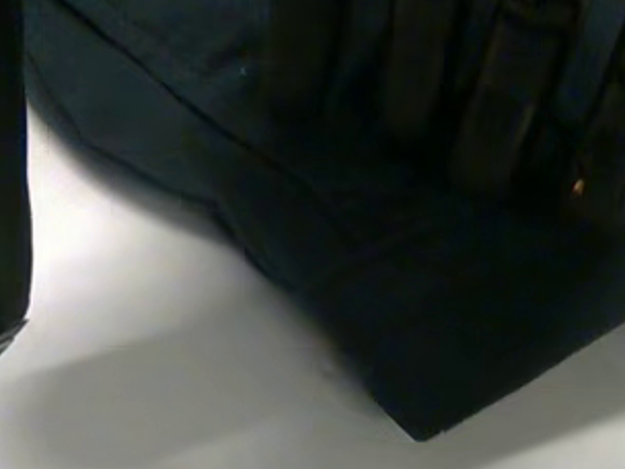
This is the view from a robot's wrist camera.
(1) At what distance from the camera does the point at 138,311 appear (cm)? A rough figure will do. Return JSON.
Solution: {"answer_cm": 16}
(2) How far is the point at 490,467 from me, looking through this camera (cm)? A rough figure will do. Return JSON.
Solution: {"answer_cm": 17}
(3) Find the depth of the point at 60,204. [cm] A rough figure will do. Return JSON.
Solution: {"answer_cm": 18}
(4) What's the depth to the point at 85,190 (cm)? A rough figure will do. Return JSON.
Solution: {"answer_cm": 18}
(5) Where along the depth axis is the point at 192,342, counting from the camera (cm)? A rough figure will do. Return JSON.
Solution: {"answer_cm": 16}
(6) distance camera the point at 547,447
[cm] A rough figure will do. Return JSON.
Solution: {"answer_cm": 18}
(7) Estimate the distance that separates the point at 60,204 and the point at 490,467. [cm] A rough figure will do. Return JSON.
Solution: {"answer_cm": 11}
